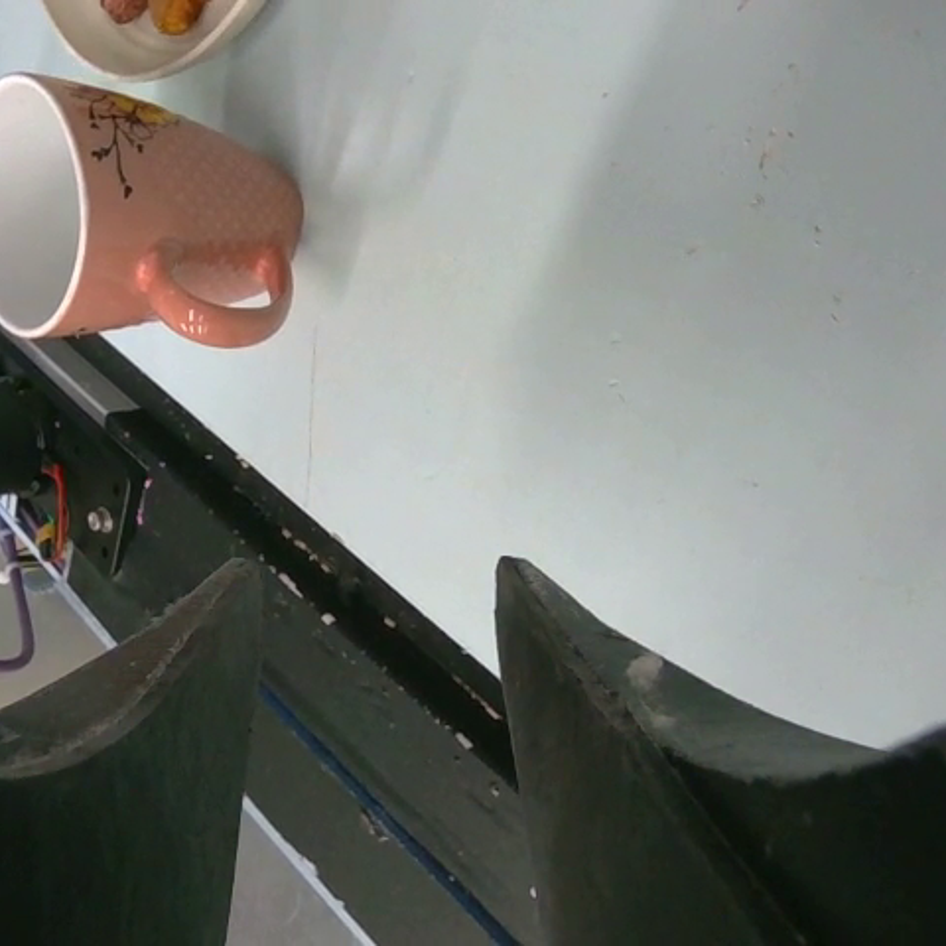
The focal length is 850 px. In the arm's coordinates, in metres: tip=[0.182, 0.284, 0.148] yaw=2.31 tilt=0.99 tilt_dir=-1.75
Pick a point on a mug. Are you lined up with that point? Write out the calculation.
Mug: pixel (133, 221)
Going straight down, the gripper lands at: (691, 481)
Error right in the image ≈ -0.139 m
Error up in the image ≈ 0.077 m
Image right, in the arm's axes = (cos(yaw), sin(yaw)) = (cos(2.31), sin(2.31)) = (-0.674, 0.739)
Image up, in the arm's axes = (-sin(yaw), cos(yaw)) = (-0.739, -0.674)
Move = error right · image right + error up · image up = -0.139 · (-0.674, 0.739) + 0.077 · (-0.739, -0.674) = (0.037, -0.155) m
New position = tip + move = (0.182, 0.284) + (0.037, -0.155) = (0.219, 0.129) m
Length of the move = √(0.037² + (-0.155)²) = 0.159 m
Lined up (within 0.02 m)? 0.159 ≥ 0.02, so no
